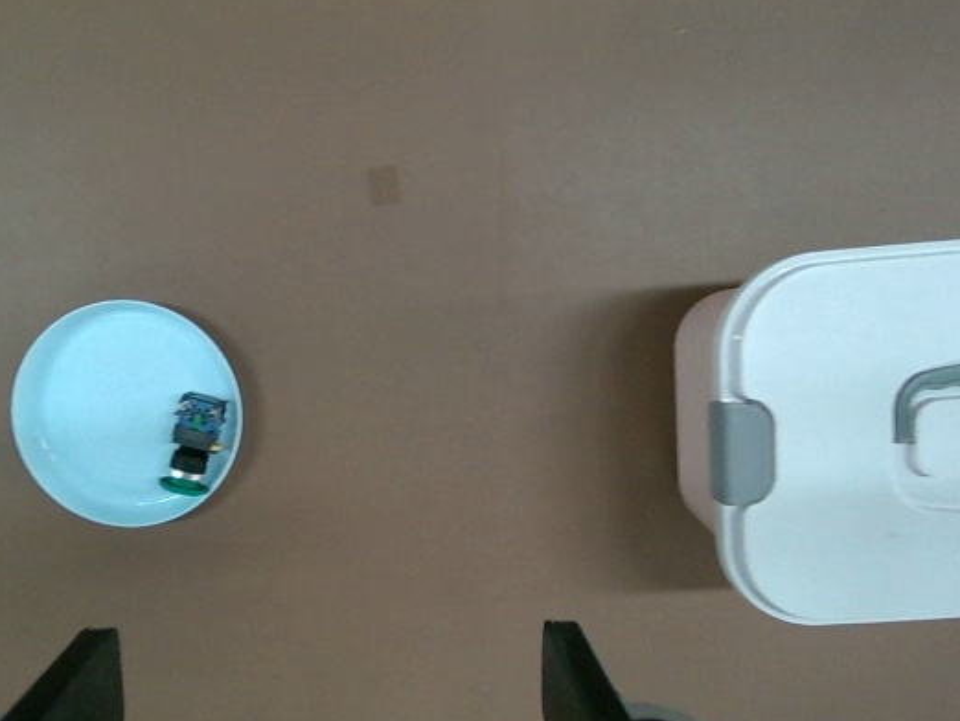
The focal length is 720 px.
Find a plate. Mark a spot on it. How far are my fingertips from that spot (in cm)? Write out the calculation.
Where the fingertips would meet: pixel (336, 636), depth: about 16.4 cm
Plate: pixel (103, 377), depth: about 58.2 cm
Ahead = object depth - fingertip depth = 58.2 - 16.4 = 41.8 cm
Right of the fingertips: about -21.6 cm
Down from the fingertips: about -5.3 cm
Straight-line distance = sqrt(ahead^2 + right^2 + down^2) = sqrt(41.8^2 + (-21.6)^2 + (-5.3)^2) = 47.3 cm
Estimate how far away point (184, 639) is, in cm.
60.9
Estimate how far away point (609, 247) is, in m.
0.575
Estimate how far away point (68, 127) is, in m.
0.564
